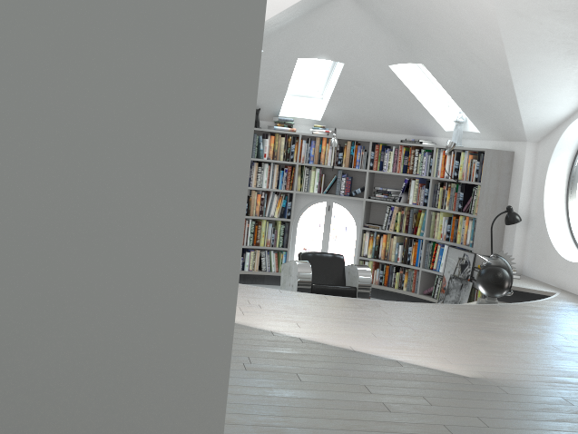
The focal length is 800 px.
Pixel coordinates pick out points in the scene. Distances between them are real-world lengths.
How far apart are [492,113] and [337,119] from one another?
242 centimetres

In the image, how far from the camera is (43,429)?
7.65 feet

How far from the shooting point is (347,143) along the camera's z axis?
10.7 metres

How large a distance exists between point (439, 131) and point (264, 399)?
7244mm

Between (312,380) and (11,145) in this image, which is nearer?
(11,145)

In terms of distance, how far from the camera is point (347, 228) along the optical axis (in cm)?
3622

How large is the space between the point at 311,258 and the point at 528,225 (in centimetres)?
245

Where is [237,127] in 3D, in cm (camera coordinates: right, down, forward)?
(-15, -26, 234)

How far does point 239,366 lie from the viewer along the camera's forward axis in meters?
4.09

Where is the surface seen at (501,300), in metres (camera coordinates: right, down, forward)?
(2.13, 0.83, 8.16)

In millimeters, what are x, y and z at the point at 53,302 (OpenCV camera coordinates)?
(-679, 248, 2301)

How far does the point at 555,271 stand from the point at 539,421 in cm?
495

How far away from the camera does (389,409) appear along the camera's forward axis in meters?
3.65

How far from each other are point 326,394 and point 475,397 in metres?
0.78

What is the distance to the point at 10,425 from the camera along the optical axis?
2313 millimetres

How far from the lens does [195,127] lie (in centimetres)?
232

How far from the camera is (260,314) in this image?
542 centimetres

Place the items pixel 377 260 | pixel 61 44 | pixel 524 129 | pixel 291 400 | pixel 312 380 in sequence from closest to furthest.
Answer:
pixel 61 44 → pixel 291 400 → pixel 312 380 → pixel 524 129 → pixel 377 260

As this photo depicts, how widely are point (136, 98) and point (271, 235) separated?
8.44 m

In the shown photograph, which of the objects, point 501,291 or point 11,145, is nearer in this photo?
point 11,145

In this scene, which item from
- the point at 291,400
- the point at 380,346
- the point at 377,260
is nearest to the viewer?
the point at 291,400

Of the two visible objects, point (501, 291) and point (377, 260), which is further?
point (377, 260)

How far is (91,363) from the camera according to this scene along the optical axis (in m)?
2.34
